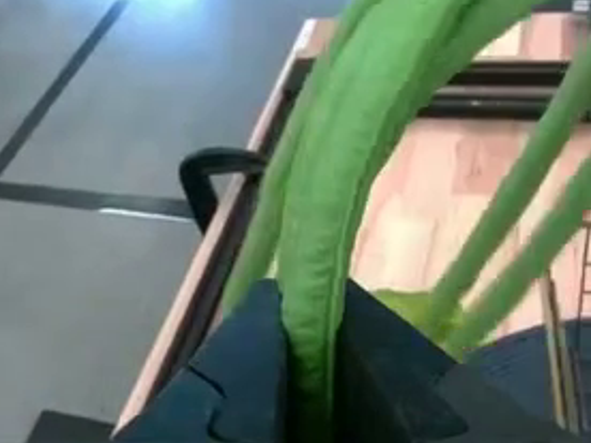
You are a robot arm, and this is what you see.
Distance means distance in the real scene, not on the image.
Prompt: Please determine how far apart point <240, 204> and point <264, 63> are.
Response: 1.766 metres

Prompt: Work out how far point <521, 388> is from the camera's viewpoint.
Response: 0.538 metres

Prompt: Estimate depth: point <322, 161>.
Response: 0.090 metres

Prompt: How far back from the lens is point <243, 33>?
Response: 2.542 metres

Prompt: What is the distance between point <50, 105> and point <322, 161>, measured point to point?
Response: 2.556 metres

